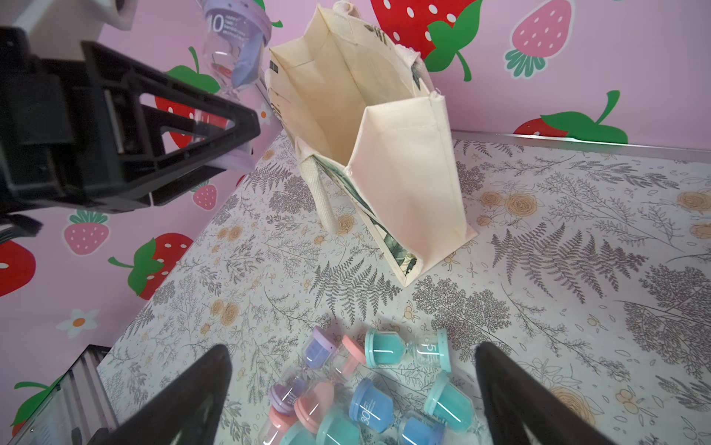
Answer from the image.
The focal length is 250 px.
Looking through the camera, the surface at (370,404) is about 29 centimeters away.
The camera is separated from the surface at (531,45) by 35 centimeters.
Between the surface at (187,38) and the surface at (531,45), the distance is 69 centimeters.
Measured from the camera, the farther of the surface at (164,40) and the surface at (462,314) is the surface at (164,40).
